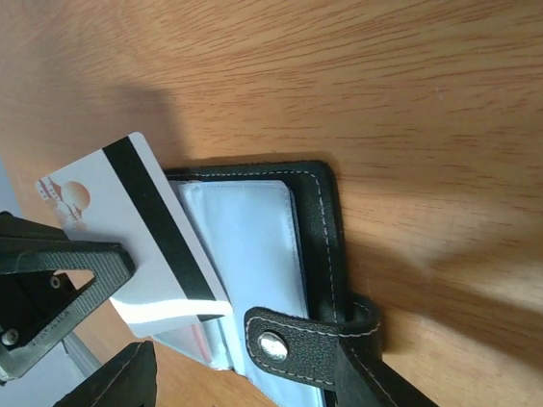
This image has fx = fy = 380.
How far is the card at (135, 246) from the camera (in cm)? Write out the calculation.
True span ≈ 8.4 cm
Endpoints: (87, 156), (178, 327)
Span in the image = √((178 - 87)² + (327 - 156)²) = 194 px
Distance = focal length × true span / span in the image = 380 × 8.4 / 194 = 16.5 cm
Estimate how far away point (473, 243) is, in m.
0.082
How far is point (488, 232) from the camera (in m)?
0.078
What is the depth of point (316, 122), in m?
0.101
